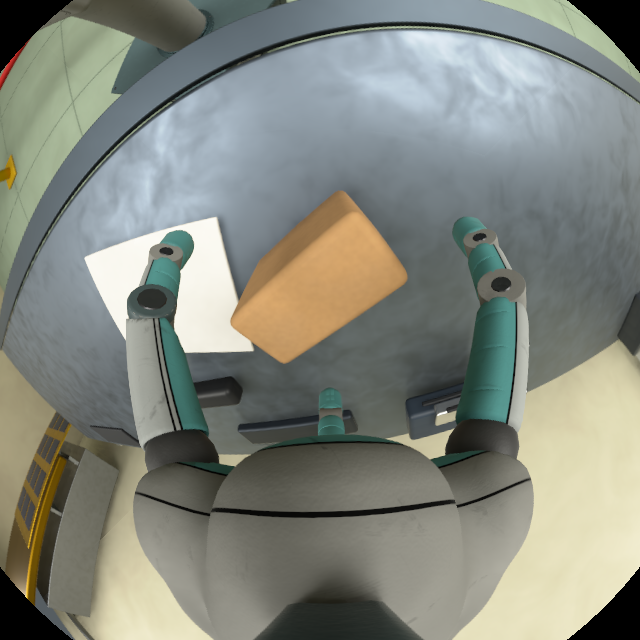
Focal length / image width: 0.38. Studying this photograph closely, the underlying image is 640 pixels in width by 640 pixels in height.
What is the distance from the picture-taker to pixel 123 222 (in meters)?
0.25

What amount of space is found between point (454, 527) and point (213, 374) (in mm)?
478

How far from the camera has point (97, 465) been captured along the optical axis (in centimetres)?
115.6

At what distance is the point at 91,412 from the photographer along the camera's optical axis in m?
0.65

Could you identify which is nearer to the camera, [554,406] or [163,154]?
[163,154]

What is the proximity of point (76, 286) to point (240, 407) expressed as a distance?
44.5cm

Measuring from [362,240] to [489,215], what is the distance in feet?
0.78

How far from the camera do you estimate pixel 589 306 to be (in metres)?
0.33

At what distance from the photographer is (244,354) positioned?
399 millimetres

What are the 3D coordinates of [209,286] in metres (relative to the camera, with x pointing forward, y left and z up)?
(0.311, 0.153, 0.046)

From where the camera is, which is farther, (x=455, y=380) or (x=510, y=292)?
(x=455, y=380)

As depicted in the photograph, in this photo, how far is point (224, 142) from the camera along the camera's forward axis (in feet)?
0.67

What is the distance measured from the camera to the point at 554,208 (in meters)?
0.22

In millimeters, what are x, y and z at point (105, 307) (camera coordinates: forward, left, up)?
(335, 407, 24)

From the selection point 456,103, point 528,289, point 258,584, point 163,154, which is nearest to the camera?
point 258,584

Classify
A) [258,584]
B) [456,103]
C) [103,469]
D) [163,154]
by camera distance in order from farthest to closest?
[103,469] > [163,154] > [456,103] > [258,584]

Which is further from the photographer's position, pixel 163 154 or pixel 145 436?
pixel 163 154

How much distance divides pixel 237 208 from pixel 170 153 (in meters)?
0.12

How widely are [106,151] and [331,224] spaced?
33.0 centimetres

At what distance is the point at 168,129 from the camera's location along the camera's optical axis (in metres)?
0.18

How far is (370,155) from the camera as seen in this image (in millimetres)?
219

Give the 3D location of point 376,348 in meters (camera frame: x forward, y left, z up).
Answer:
(0.391, -0.093, -0.047)

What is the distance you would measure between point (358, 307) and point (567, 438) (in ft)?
5.06
